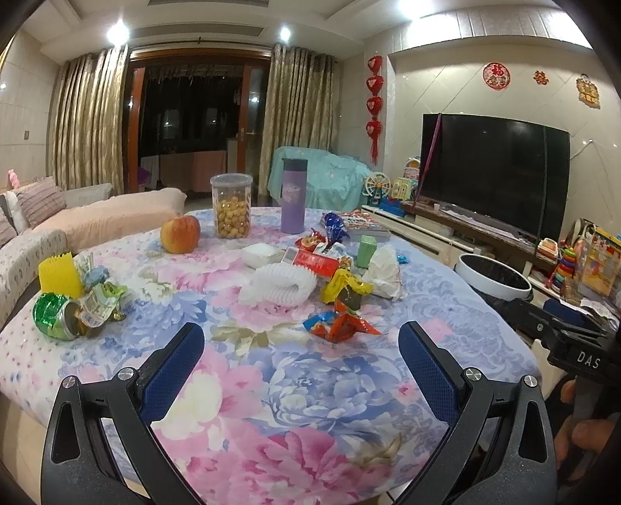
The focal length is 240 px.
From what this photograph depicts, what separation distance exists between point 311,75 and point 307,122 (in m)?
0.650

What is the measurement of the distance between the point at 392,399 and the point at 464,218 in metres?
1.564

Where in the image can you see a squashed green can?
(54,317)

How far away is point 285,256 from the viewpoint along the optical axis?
361 mm

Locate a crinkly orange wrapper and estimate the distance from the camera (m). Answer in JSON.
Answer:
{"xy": [338, 326], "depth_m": 0.242}

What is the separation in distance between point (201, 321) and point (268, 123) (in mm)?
2673

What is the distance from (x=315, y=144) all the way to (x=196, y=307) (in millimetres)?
2914

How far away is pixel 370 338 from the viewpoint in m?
0.263

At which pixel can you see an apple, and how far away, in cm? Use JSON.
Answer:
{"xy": [181, 234], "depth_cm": 43.8}

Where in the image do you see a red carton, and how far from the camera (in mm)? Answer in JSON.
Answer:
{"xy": [316, 262], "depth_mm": 350}

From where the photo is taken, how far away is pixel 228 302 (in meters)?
0.315

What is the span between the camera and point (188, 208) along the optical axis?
300.3 centimetres

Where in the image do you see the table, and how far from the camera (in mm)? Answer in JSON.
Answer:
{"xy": [303, 392], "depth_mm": 191}

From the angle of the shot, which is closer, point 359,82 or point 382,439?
point 382,439

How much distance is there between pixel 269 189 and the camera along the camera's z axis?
262.9 centimetres

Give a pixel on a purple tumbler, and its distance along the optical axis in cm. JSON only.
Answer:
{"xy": [293, 196], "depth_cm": 58.3}

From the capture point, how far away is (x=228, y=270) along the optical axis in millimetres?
400

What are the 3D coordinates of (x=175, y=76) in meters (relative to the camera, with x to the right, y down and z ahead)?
(-1.730, -2.516, 2.328)

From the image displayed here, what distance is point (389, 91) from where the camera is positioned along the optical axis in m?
1.840

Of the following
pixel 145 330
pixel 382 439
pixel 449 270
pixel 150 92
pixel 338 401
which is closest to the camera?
pixel 382 439

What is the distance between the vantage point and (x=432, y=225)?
4.867 feet

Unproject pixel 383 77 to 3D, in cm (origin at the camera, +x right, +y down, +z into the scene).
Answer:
(85.5, -179.3, 181.4)

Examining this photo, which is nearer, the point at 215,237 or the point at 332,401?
the point at 332,401
